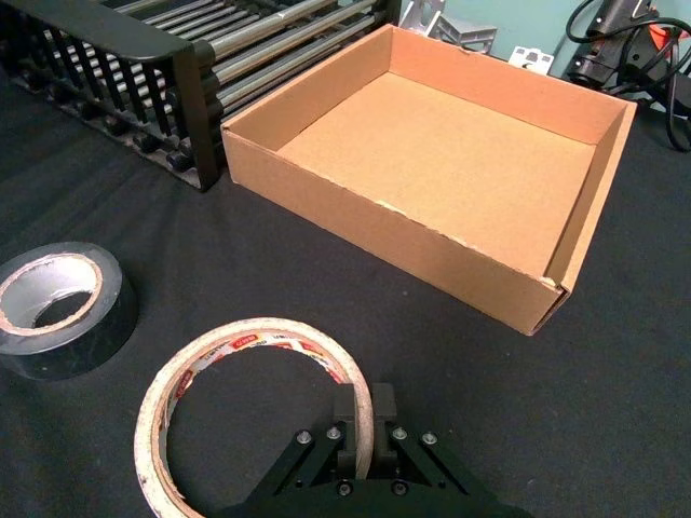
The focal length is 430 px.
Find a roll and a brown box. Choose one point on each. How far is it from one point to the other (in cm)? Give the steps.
Roll: pixel (68, 301), depth ≈ 20.9 cm
Brown box: pixel (464, 166), depth ≈ 29.6 cm
Difference across the image ≈ 23.7 cm
Depth difference = 29.6 - 20.9 = 8.7 cm
Total distance = √(difference across the image² + depth difference²) = √(23.7² + 8.7²) = 25.2 cm
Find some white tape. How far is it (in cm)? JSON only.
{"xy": [243, 335], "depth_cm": 19.5}
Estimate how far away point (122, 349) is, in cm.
19.5
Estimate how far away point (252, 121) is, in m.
0.260
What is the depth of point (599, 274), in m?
0.241
